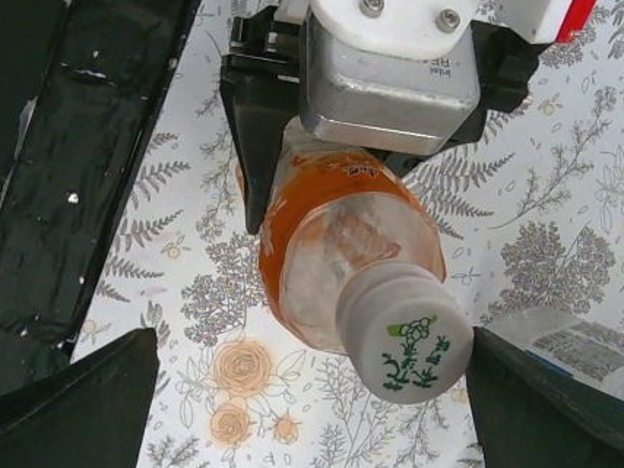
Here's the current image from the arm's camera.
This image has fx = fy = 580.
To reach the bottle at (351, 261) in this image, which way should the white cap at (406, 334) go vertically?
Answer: up
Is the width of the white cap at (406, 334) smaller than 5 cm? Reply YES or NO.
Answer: YES
